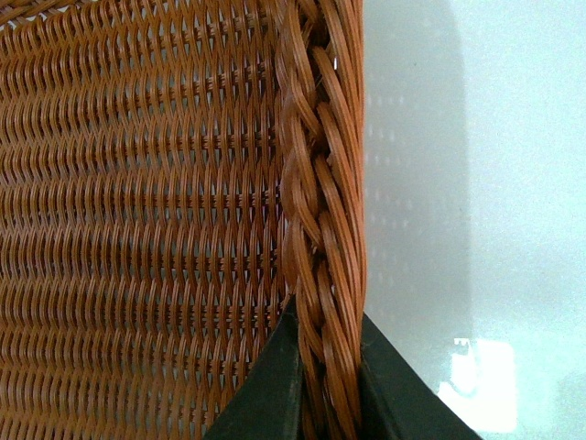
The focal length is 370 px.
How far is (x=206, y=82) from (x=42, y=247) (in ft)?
0.362

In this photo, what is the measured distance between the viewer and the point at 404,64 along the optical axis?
144mm

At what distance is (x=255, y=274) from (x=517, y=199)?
0.103 metres

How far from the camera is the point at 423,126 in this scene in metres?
0.143

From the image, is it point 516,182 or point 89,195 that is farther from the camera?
point 89,195

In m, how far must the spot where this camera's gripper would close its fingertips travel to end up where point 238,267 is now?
0.052

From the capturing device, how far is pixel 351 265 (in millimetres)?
77

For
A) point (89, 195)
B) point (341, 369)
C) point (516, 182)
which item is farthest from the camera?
point (89, 195)

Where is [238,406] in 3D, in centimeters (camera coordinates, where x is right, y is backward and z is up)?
(-0.9, -6.1, -3.0)

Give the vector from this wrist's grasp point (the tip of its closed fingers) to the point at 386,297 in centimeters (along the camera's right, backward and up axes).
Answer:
(2.9, -4.2, -0.6)

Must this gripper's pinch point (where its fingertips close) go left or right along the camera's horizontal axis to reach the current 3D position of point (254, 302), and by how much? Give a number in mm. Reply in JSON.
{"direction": "left", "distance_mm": 23}

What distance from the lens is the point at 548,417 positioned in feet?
0.415

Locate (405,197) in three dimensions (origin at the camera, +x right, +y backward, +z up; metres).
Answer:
(0.044, -0.143, 0.011)

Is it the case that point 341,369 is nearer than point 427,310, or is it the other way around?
point 341,369

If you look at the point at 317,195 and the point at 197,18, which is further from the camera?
the point at 197,18

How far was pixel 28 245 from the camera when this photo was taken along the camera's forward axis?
0.567 feet

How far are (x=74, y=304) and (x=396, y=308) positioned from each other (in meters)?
0.143

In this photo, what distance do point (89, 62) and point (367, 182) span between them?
13.9 cm

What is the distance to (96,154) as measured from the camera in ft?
0.540

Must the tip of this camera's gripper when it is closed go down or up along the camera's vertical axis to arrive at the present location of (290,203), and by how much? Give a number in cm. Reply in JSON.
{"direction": "up", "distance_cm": 2.7}

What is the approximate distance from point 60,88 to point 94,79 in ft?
0.063

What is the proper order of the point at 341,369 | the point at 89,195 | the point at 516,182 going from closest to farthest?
the point at 341,369
the point at 516,182
the point at 89,195

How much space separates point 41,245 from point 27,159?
1.70 inches

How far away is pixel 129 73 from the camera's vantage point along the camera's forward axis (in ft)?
0.536

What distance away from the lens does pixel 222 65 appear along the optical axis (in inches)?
5.99

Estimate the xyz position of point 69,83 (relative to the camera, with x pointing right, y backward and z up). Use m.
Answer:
(-0.106, -0.171, 0.067)

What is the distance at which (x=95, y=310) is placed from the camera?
16.1 centimetres
